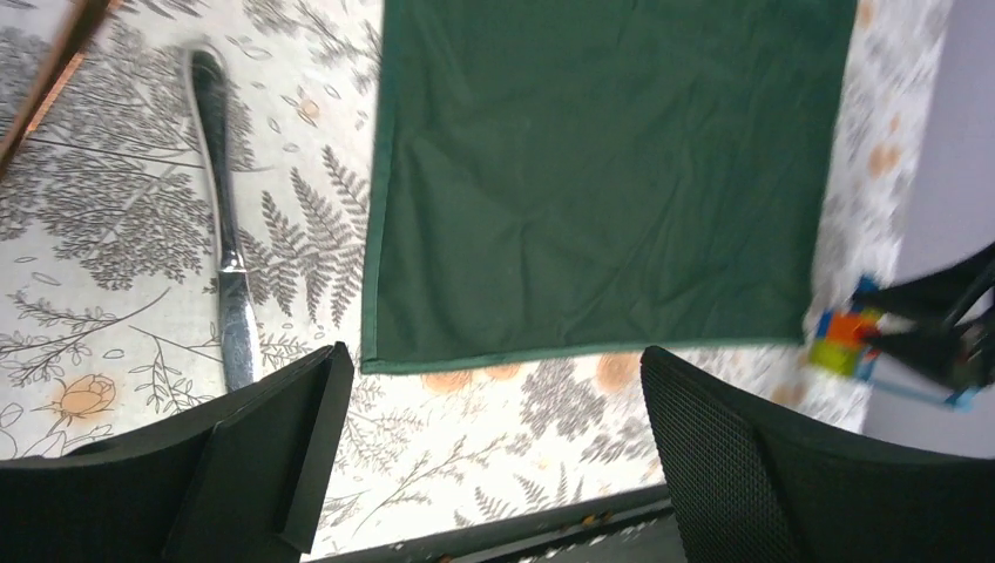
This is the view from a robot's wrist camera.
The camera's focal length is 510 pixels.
The knife seen at (205, 76) lies to the gripper's left.
Distance from the claw tips to the cloth seen at (606, 129) is estimated at 24.8 centimetres.
